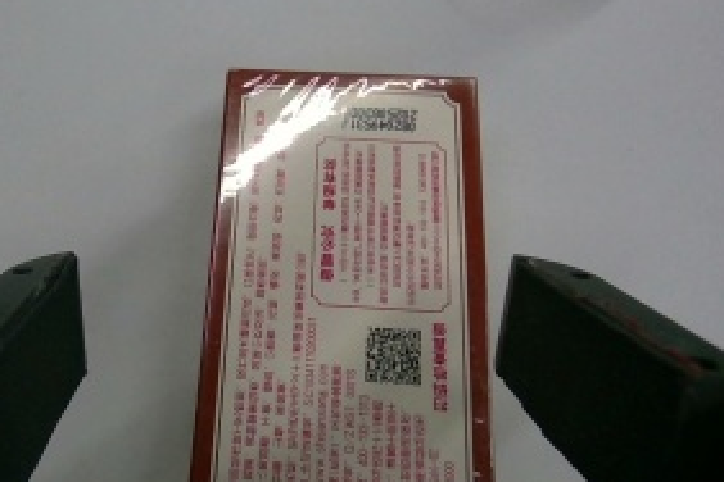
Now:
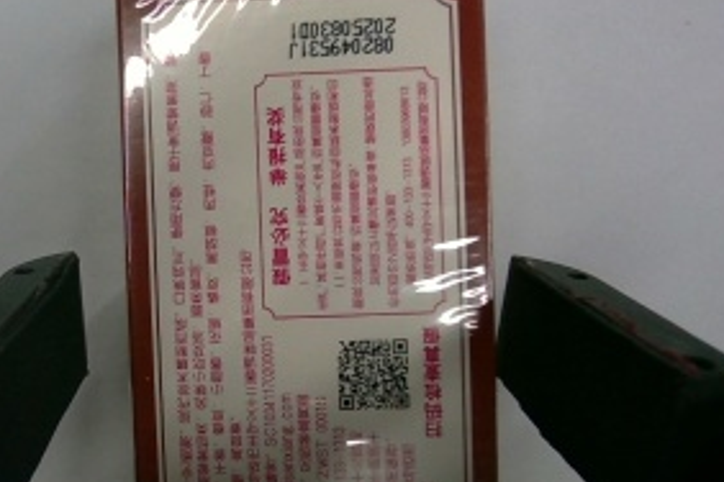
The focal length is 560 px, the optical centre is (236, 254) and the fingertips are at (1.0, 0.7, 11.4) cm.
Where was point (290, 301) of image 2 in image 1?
[332, 293]
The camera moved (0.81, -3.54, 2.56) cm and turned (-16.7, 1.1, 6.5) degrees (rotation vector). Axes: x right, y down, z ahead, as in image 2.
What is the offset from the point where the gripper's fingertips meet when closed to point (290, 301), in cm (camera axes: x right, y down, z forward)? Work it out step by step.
Match in image 1: (332, 293)
Lens distortion: small
With the camera's turn undone = (332, 293) rotated by (16.7, -1.1, -6.5) degrees = (318, 117)
Disparity in y = 117 − 301 = -184 px
Pixels from centre = 117 − 254 = -137 px
Depth = (focal length × move down − pixels from centre × move ahead) / disparity = (560 × (-3.54) − (-137) × 2.56) / (-184) = (-1982.4 − (-350.72)) / (-184) = -1631.68 / (-184) = 8.9 cm
Right of the camera = (x − centre x) × depth / focal length = (290 − 236) × 8.9 / 560 = 0.9 cm
Down from the camera = (y − centre y) × depth / focal length = (301 − 254) × 8.9 / 560 = 0.7 cm
From the fingertips = (right, down, depth) − fingertips = (0.9, 0.7, 8.9) − (1.0, 0.7, 11.4) = (-0.1, 0.0, -2.5) cm
Is that point where the fingertips would close? yes
